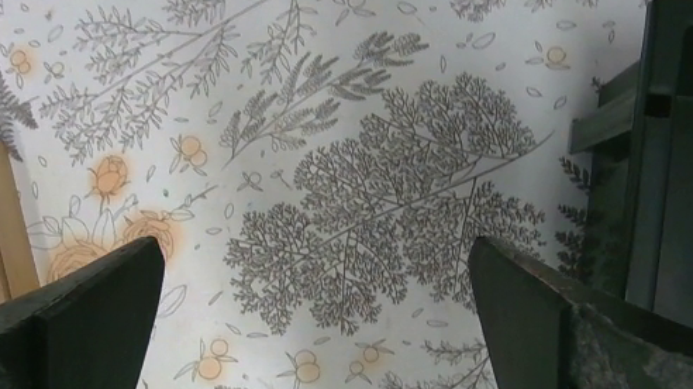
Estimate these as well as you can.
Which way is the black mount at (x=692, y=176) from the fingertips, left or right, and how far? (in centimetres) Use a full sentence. The sideways correction needed to align the end effector with the black mount at (x=692, y=176) is 16.1 cm to the right.
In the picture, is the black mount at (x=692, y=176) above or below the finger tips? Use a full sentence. The black mount at (x=692, y=176) appears above the finger tips in the picture.
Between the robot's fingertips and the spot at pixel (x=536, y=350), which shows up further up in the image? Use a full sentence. In the image, the robot's fingertips appear further up.
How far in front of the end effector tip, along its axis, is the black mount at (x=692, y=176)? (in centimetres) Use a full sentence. The forward offset of the black mount at (x=692, y=176) from the gripper's fingertips along the gripper's axis is 6.9 cm.
